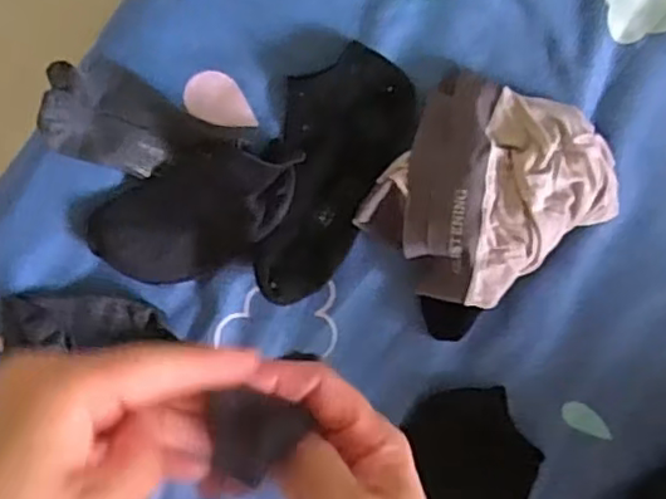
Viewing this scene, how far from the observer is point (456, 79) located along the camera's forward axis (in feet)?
1.923

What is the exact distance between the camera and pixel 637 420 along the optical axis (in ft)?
1.957

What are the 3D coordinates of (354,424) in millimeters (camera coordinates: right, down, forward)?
(9, 73, 318)

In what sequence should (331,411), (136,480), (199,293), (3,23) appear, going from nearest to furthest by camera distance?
(136,480)
(331,411)
(199,293)
(3,23)

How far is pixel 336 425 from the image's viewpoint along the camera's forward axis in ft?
1.048

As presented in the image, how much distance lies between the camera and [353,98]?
587 mm

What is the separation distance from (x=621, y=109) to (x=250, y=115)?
0.958 feet

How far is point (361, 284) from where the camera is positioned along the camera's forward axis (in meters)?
0.599

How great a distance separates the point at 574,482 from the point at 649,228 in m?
0.205

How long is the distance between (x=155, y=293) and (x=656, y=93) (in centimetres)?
42.3

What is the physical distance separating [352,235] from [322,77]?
0.126 metres

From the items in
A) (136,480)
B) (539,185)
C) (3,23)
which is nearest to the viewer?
(136,480)

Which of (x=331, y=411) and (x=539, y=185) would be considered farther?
(x=539, y=185)

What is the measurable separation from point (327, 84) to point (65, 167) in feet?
0.699

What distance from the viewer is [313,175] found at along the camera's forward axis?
1.973 feet

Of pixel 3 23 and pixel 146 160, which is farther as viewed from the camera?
pixel 3 23

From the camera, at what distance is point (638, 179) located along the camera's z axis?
59.8 centimetres

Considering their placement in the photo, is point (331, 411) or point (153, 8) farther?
point (153, 8)

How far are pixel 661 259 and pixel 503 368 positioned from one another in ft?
0.489

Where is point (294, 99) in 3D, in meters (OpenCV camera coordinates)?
(-0.030, -0.119, 0.601)

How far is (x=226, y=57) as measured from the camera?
617 millimetres

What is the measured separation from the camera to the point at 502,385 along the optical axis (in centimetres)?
59.8

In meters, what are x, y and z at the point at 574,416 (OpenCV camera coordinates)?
(0.188, 0.130, 0.599)
